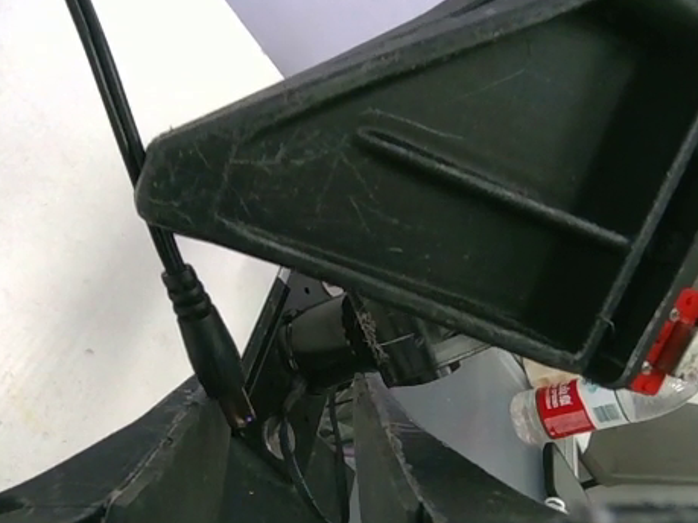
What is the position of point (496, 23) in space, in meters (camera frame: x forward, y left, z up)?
(0.104, -0.022, 0.036)

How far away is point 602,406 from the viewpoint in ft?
2.411

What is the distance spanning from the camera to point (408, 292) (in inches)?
4.43

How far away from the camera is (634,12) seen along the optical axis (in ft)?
0.359

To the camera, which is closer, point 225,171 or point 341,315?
point 225,171

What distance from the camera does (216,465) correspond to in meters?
0.122

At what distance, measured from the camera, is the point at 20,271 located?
1.108 feet

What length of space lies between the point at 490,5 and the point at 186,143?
5.5 cm

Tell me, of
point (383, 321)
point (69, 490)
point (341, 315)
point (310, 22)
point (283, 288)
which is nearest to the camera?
point (69, 490)

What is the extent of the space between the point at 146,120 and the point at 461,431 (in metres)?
0.436

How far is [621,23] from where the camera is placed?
0.112m

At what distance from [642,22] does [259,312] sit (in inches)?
15.71

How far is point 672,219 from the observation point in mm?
114

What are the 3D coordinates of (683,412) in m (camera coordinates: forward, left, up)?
(2.257, -1.133, -0.516)

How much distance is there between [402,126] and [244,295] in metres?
0.384

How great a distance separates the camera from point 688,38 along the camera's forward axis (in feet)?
0.366

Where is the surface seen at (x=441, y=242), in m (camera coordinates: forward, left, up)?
(0.115, -0.016, 0.003)

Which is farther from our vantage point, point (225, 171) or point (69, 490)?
point (225, 171)

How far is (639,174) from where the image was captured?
11.4 centimetres

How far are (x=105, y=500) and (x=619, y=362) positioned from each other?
8.6 cm

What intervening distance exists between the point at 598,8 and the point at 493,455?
0.668 meters

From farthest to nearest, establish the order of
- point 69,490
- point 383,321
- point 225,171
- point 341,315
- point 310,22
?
1. point 310,22
2. point 341,315
3. point 383,321
4. point 225,171
5. point 69,490

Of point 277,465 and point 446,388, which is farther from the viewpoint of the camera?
point 446,388
